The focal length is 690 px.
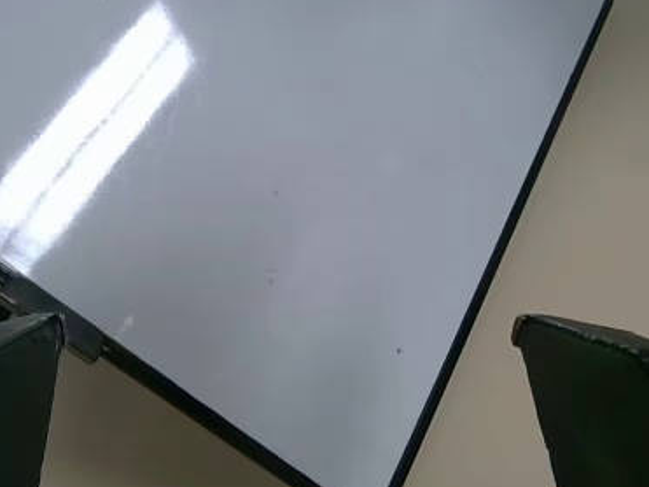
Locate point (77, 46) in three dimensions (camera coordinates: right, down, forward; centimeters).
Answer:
(-6.6, -5.3, 18.0)

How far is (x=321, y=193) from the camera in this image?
20.4 centimetres

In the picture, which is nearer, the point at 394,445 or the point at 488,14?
the point at 394,445

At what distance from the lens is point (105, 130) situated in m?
0.179

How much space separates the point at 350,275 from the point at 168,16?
0.091 meters

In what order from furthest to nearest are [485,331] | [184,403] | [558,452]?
1. [485,331]
2. [184,403]
3. [558,452]

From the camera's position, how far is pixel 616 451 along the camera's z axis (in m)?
0.082

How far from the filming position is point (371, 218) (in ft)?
0.684

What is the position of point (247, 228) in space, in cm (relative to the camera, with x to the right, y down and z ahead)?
(-2.2, -0.4, 19.1)

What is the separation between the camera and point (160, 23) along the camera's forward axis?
0.193m

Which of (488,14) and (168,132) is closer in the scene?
(168,132)

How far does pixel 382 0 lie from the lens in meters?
0.232

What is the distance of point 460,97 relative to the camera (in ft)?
0.777

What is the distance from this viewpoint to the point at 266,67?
8.10 inches

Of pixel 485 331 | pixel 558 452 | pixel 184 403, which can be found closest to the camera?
pixel 558 452

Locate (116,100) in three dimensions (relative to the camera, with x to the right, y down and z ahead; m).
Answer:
(-0.056, -0.039, 0.182)

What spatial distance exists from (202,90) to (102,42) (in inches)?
1.18

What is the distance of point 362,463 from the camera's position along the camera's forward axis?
0.186m

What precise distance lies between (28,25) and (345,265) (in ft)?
0.355

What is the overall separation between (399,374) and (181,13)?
12.1 cm

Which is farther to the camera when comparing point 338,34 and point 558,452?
point 338,34

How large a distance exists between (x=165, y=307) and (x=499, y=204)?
0.116m

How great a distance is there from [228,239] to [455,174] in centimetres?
8.1
